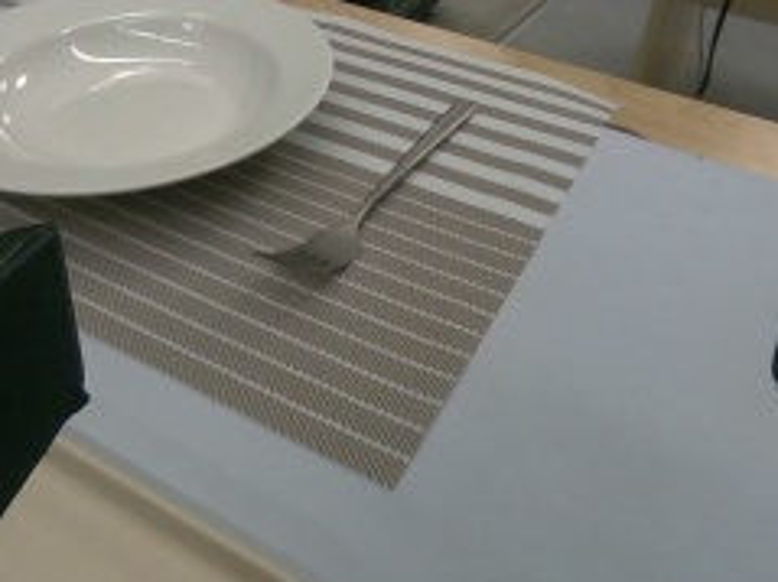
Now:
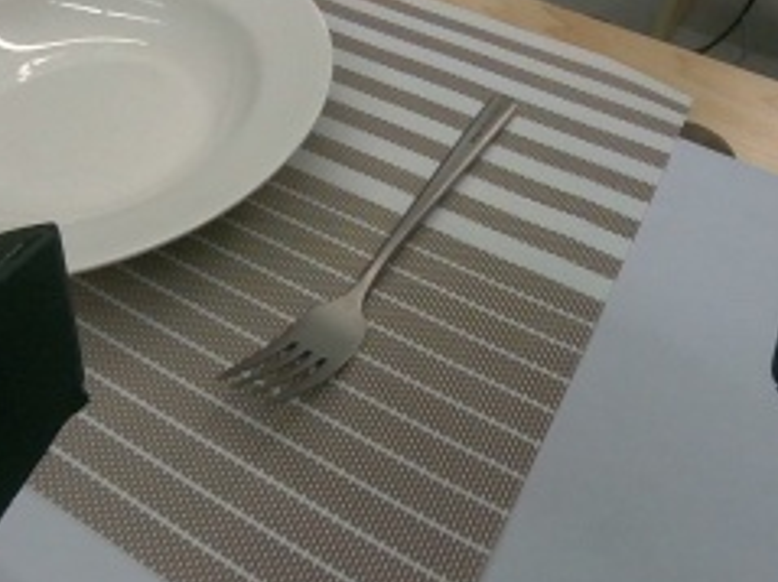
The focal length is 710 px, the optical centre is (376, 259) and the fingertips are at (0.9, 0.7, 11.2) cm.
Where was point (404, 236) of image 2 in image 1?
[387, 188]
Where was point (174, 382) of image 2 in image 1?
[209, 277]
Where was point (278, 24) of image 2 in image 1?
[288, 43]
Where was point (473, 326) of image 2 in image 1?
[443, 244]
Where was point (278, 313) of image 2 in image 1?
[288, 235]
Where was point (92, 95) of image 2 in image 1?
[148, 94]
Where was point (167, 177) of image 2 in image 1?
[203, 145]
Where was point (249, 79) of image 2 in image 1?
[268, 79]
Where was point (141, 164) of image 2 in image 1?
[183, 138]
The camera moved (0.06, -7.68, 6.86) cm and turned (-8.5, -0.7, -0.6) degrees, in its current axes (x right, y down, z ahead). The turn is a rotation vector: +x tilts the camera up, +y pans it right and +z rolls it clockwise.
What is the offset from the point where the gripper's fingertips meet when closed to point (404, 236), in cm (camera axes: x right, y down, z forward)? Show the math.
Same point in image 1: (387, 188)
Lens distortion: small
Without the rotation = (387, 188) rotated by (8.5, 0.7, 0.6) degrees = (397, 79)
Disparity in y = 79 − 236 = -157 px
Pixels from centre = 79 − 259 = -180 px
Depth = (focal length × move down − pixels from centre × move ahead) ÷ disparity = (710 × (-7.68) − (-180) × 6.86) ÷ (-157) = (-5452.8 − (-1234.8)) ÷ (-157) = -4218 ÷ (-157) = 26.9 cm
Right of the camera = (x − centre x) × depth ÷ focal length = (404 − 376) × 26.9 ÷ 710 = 1.1 cm
Down from the camera = (y − centre y) × depth ÷ focal length = (236 − 259) × 26.9 ÷ 710 = -0.9 cm
From the fingertips = (right, down, depth) − fingertips = (1.1, -0.9, 26.9) − (0.9, 0.7, 11.2) = (0.2, -1.6, 15.7) cm
Between the fingers? no
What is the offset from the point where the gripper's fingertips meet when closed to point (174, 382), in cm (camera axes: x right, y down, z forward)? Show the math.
Same point in image 1: (209, 277)
Lens distortion: small
Without the rotation = (209, 277) rotated by (8.5, 0.7, 0.6) degrees = (217, 170)
Disparity in y = 170 − 382 = -212 px
Pixels from centre = 170 − 259 = -89 px
Depth = (focal length × move down − pixels from centre × move ahead) ÷ disparity = (710 × (-7.68) − (-89) × 6.86) ÷ (-212) = (-5452.8 − (-610.54)) ÷ (-212) = -4842.26 ÷ (-212) = 22.8 cm
Right of the camera = (x − centre x) × depth ÷ focal length = (174 − 376) × 22.8 ÷ 710 = -6.5 cm
Down from the camera = (y − centre y) × depth ÷ focal length = (382 − 259) × 22.8 ÷ 710 = 3.9 cm
From the fingertips = (right, down, depth) − fingertips = (-6.5, 3.9, 22.8) − (0.9, 0.7, 11.2) = (-7.4, 3.2, 11.6) cm
Between the fingers? no
